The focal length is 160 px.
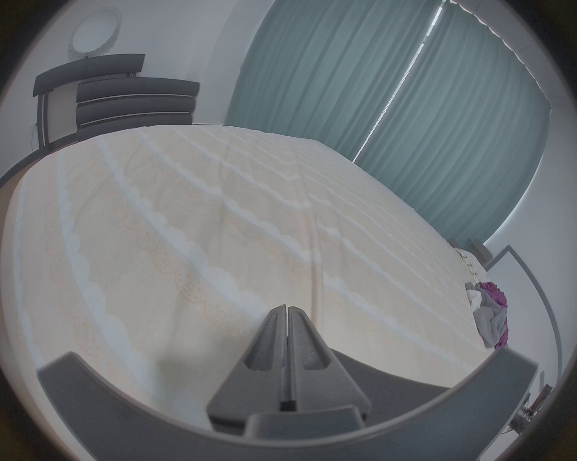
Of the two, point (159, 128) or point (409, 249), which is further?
point (409, 249)

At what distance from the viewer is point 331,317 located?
0.405ft

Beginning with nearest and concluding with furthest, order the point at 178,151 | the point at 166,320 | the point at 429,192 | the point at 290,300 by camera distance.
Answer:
1. the point at 166,320
2. the point at 290,300
3. the point at 178,151
4. the point at 429,192

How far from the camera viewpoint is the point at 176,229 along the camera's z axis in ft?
0.390

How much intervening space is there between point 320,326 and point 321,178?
1.124 ft

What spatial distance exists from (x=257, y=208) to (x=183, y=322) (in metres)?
0.141

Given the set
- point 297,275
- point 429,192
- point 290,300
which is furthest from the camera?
point 429,192

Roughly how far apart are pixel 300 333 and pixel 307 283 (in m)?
0.072

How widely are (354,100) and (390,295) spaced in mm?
1573

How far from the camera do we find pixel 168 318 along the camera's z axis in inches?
2.87

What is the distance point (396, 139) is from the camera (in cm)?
105.6

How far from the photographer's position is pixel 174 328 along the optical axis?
0.071 meters

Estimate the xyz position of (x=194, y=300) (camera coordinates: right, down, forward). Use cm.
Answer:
(-6.2, 4.7, 8.9)

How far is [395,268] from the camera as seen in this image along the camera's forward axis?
23.0 centimetres

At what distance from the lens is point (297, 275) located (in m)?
0.141

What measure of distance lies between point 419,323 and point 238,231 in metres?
0.272

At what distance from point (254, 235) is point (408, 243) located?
405 millimetres

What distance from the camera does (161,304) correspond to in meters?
0.076

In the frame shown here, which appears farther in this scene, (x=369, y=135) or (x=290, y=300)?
(x=369, y=135)

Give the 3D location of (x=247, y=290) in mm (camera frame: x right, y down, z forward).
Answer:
(-31, 46, 112)

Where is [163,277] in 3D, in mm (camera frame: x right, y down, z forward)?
(-86, 32, 88)

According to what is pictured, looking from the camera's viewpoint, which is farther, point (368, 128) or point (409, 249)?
point (368, 128)

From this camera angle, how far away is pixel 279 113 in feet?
4.598
